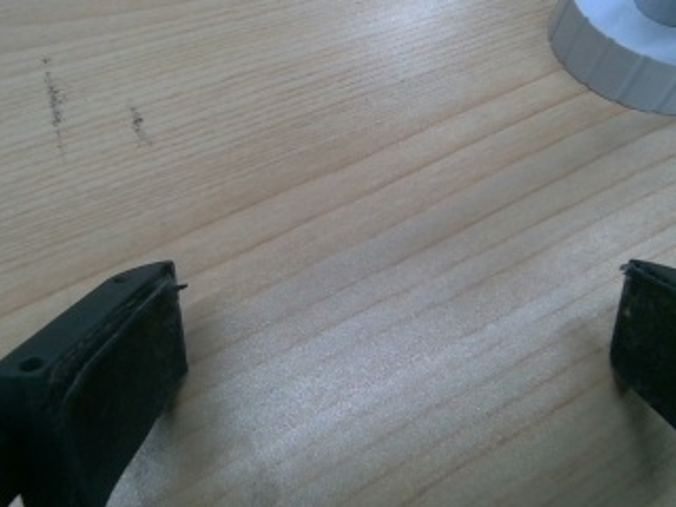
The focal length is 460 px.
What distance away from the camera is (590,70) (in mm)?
126

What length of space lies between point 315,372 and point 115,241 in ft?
0.191

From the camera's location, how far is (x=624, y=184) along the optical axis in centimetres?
11.4

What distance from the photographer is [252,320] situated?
10.1cm

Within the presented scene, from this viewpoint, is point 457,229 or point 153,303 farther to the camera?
point 457,229

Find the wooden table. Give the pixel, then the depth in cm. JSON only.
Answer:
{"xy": [322, 191], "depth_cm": 11.5}

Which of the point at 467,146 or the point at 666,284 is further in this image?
the point at 467,146

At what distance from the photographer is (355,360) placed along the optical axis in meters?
0.096

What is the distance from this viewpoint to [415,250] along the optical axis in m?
0.107

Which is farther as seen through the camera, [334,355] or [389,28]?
[389,28]

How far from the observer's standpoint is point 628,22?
0.121 m

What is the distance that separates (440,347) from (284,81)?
0.087 m

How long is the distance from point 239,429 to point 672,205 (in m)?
0.114

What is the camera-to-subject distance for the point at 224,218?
0.113 m

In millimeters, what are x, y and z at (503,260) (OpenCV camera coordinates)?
(38, 2, 105)

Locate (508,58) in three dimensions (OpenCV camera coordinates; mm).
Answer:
(51, -58, 135)

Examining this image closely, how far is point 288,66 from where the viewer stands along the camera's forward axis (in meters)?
0.136

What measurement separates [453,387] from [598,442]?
0.029 meters
